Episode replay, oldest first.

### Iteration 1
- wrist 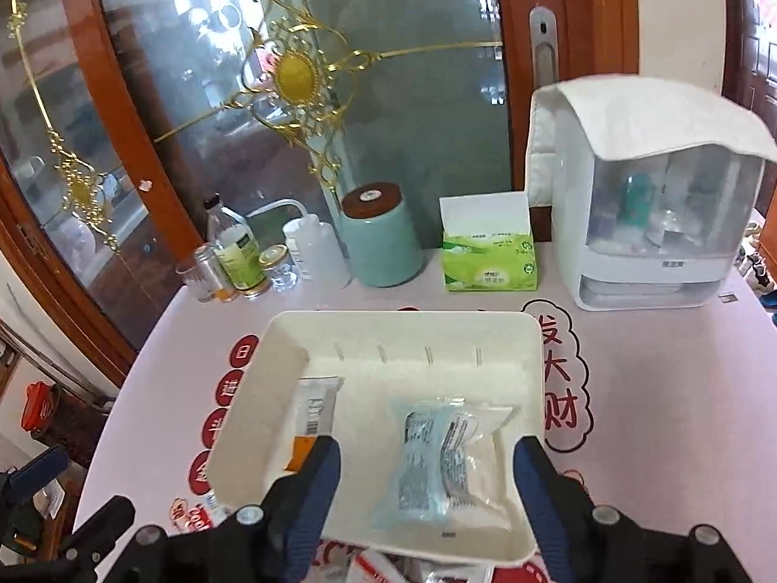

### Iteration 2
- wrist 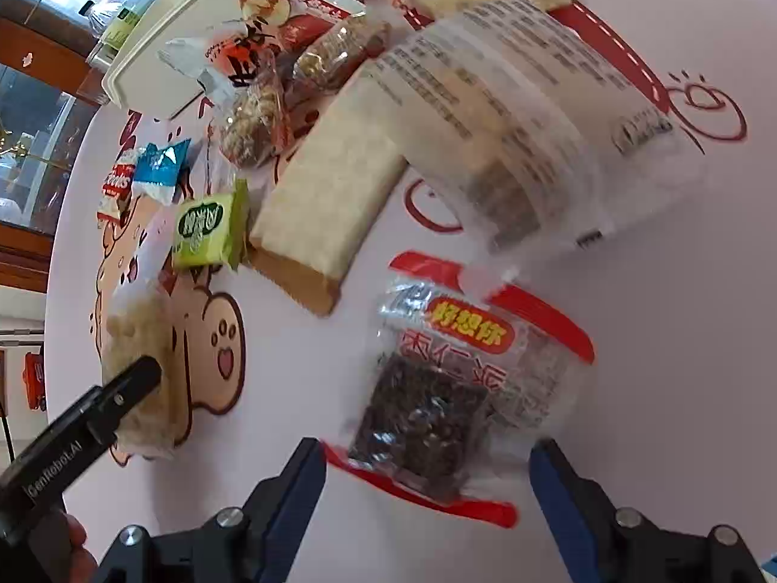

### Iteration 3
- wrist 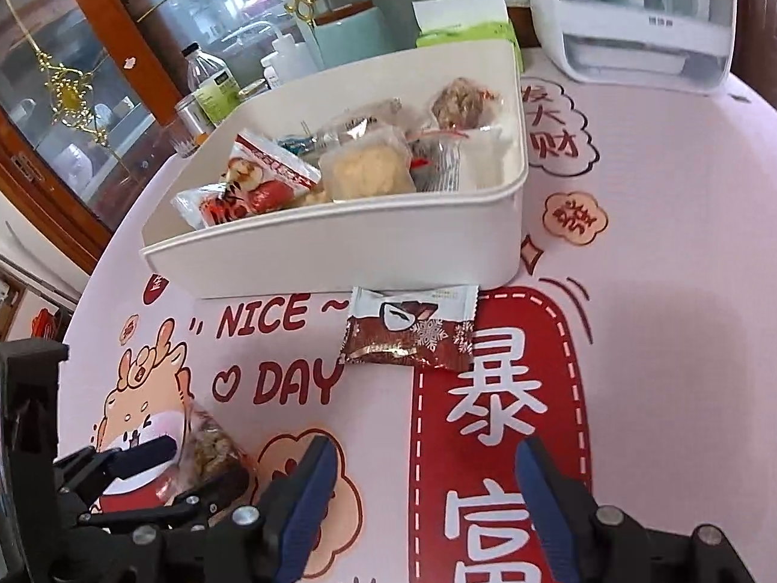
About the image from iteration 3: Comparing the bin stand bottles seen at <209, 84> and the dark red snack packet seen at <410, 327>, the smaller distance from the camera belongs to the dark red snack packet.
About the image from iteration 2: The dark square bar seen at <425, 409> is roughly 3.7 centimeters across.
